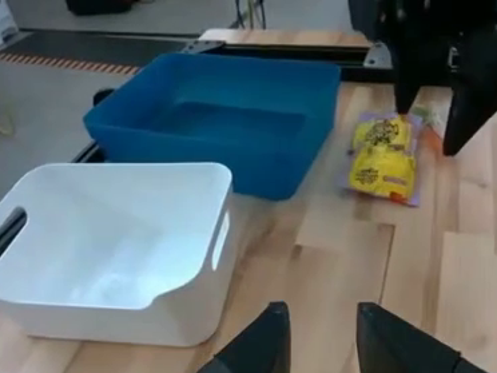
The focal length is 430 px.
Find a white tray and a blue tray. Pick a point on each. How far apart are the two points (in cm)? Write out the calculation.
White tray: at (107, 254), depth: about 41.6 cm
Blue tray: at (221, 114), depth: about 59.4 cm
Gap in the image plane: about 20.6 cm
Depth gap = 59.4 - 41.6 = 17.8 cm
Distance = sqrt(gap in the image plane^2 + depth gap^2) = sqrt(20.6^2 + 17.8^2) = 27.2 cm
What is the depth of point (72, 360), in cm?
34.4
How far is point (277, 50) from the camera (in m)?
0.691
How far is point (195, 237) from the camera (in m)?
0.416
